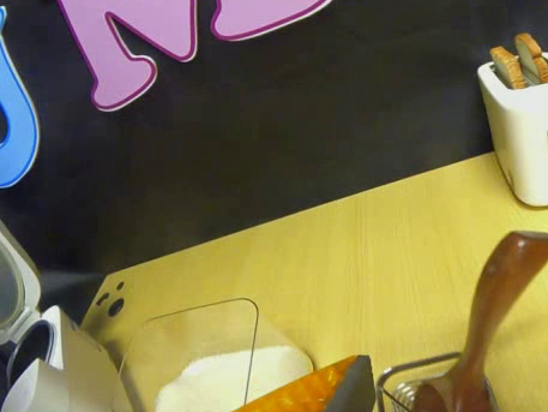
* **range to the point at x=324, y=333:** 41 cm
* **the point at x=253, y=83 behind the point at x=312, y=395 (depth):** 37 cm
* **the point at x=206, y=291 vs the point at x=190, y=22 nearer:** the point at x=190, y=22
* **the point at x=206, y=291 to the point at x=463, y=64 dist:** 54 cm
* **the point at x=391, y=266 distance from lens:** 45 cm
